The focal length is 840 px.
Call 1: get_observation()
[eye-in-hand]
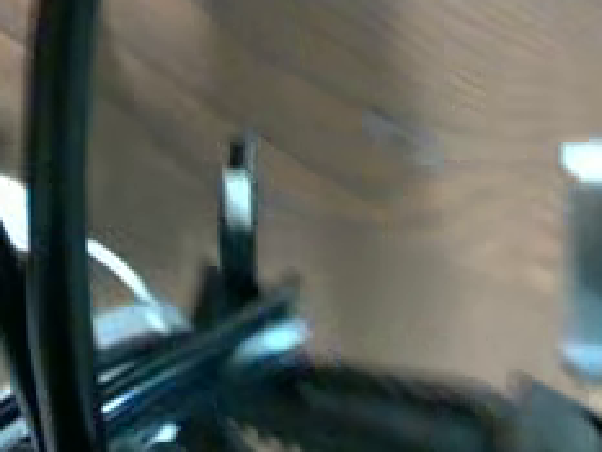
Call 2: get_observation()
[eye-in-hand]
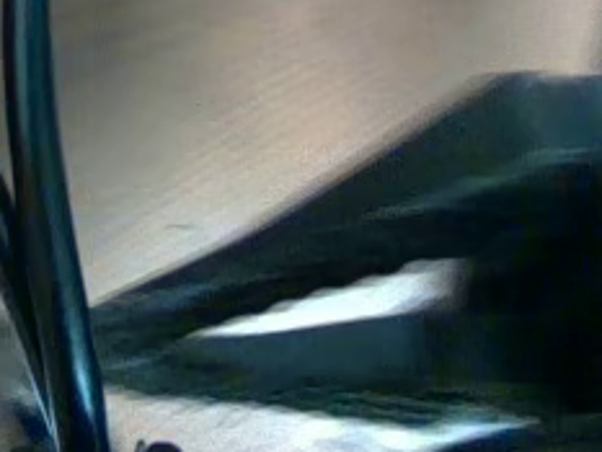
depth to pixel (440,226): 123mm
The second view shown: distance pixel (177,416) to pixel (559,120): 131mm
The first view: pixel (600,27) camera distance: 672mm
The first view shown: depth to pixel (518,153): 552mm
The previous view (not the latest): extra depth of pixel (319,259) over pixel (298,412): 178mm
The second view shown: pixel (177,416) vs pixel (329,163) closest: Pixel (177,416)
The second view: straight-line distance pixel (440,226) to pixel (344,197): 13mm
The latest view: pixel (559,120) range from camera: 117mm
